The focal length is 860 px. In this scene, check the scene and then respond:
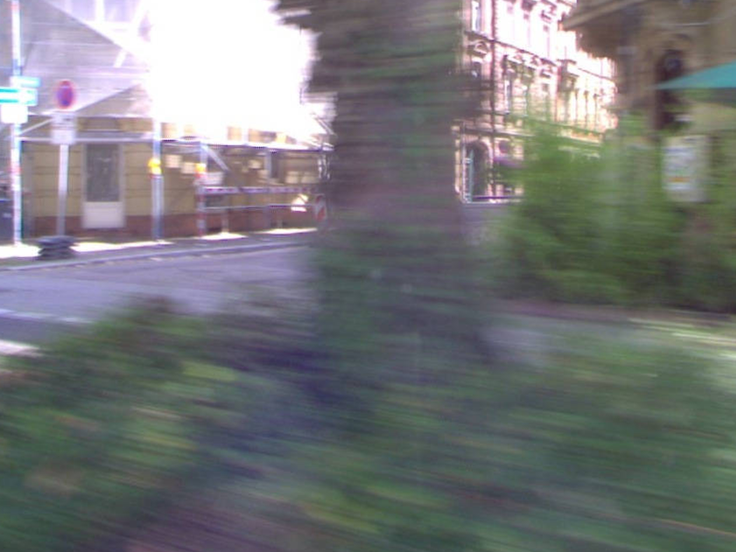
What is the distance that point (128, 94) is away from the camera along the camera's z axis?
22.1 m

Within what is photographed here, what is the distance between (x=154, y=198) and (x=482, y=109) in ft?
57.1

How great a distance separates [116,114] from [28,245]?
14.3ft

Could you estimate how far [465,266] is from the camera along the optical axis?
3100 mm

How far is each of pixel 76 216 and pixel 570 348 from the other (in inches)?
683

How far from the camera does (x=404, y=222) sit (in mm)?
3047

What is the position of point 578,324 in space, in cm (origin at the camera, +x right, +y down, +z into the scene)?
(210, 45, 873)

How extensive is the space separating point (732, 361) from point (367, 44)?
5236 mm

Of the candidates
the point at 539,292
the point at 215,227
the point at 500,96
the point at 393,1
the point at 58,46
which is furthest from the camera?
the point at 215,227

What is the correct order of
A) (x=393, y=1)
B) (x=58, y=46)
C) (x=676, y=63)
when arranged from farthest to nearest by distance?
1. (x=58, y=46)
2. (x=676, y=63)
3. (x=393, y=1)

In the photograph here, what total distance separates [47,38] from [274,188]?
6926 mm

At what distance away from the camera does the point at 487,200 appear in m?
3.31

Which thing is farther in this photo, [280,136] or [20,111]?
[280,136]

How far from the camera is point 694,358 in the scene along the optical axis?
7.22 meters

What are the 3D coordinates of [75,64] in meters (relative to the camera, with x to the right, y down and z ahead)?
(-7.15, -4.96, 20.47)

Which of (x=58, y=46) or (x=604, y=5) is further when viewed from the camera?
(x=58, y=46)

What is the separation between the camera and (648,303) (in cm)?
857

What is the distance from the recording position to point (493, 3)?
334cm

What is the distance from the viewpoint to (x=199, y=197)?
82.0ft

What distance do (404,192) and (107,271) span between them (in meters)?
13.5

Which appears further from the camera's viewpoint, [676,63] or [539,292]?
[676,63]

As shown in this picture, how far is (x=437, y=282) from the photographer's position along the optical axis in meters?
3.06

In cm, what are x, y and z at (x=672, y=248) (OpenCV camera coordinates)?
(298, -26, 851)
